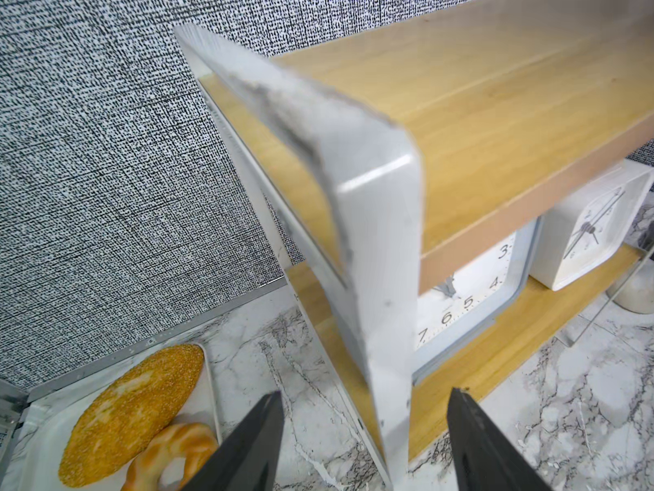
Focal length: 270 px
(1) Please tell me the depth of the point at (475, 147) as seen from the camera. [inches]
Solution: 3.0 in.
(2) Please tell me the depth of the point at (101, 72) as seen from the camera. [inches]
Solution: 12.8 in.
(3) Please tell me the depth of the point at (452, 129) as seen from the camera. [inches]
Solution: 3.3 in.
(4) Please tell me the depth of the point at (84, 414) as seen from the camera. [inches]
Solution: 13.9 in.
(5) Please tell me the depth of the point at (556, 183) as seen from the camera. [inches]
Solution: 2.6 in.
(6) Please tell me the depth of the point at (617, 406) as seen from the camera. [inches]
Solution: 10.5 in.
